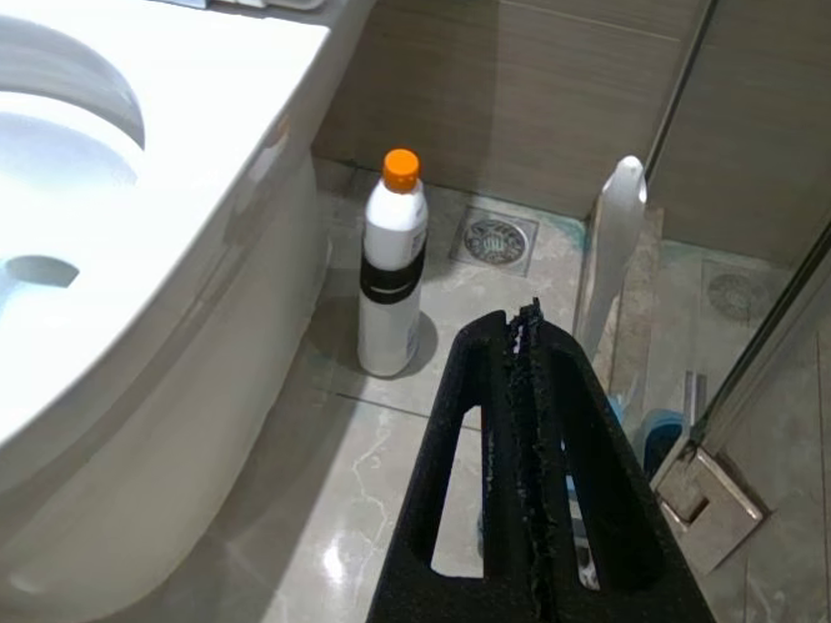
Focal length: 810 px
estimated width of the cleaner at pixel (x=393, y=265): 63 mm
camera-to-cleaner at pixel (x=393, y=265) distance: 768 mm
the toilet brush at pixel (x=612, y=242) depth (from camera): 494 mm
